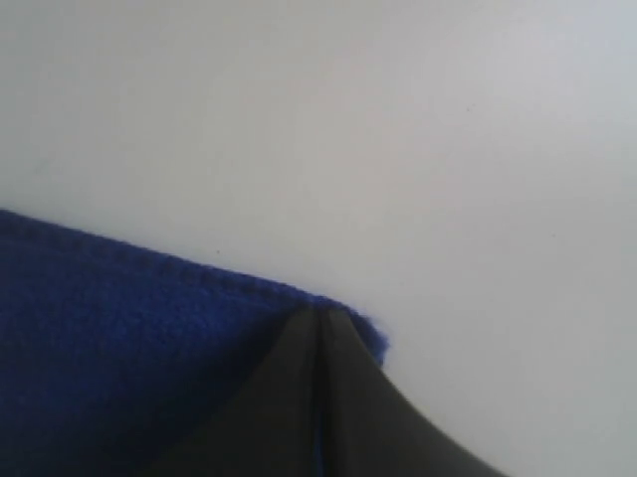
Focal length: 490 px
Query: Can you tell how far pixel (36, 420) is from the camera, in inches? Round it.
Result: 4 inches
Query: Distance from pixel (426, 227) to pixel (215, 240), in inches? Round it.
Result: 2 inches
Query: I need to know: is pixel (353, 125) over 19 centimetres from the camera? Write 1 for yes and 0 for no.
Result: 0
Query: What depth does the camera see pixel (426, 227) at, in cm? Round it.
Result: 13 centimetres
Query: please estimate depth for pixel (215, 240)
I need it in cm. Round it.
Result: 12 centimetres
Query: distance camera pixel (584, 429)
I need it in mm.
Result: 137 millimetres
